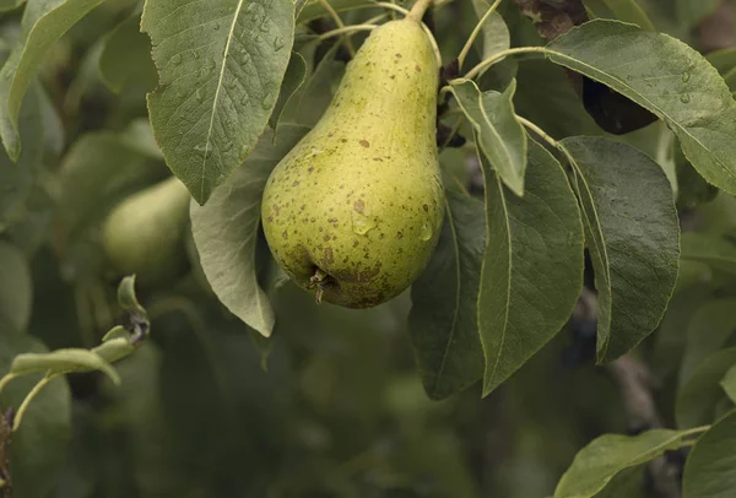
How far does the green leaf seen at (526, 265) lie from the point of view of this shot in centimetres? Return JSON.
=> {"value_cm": 53.6}
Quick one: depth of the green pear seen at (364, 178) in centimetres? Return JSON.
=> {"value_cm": 52.7}
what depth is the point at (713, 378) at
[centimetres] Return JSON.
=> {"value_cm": 64.9}
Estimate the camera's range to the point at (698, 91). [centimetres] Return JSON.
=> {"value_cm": 54.2}
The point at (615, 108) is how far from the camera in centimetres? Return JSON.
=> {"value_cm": 60.4}
